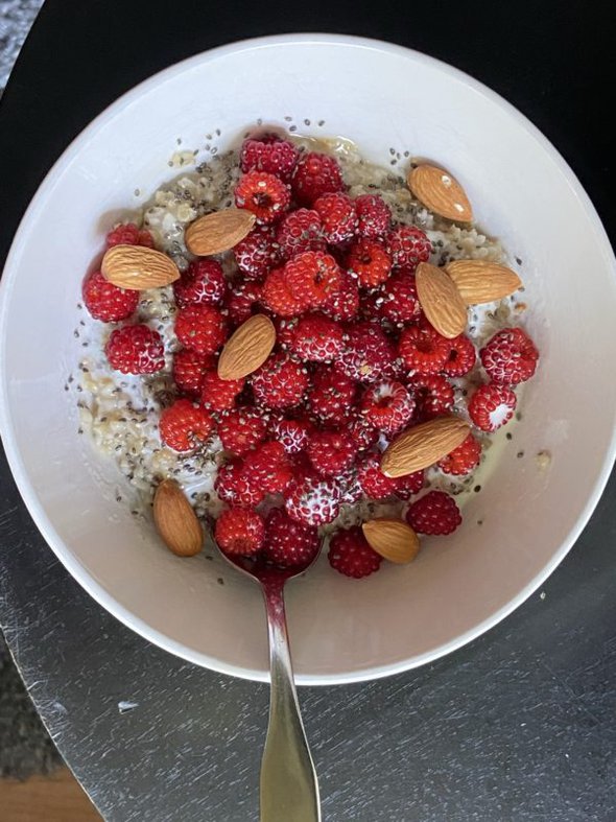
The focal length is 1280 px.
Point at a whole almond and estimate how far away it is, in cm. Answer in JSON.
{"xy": [423, 445], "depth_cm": 31.1}
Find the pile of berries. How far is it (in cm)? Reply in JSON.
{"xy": [312, 363], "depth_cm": 32.1}
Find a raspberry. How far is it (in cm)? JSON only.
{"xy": [366, 353], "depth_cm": 31.4}
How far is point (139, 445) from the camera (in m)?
0.32
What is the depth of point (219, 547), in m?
0.32
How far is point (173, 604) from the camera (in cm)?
31.0
